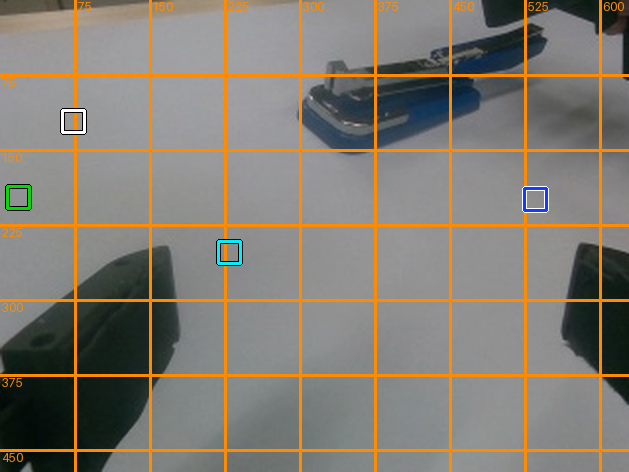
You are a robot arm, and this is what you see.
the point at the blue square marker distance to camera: 24.0 centimeters
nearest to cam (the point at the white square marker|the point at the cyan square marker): the point at the cyan square marker
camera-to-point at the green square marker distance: 19.9 centimeters
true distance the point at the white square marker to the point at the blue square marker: 26.7 centimeters
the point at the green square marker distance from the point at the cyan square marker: 10.2 centimeters
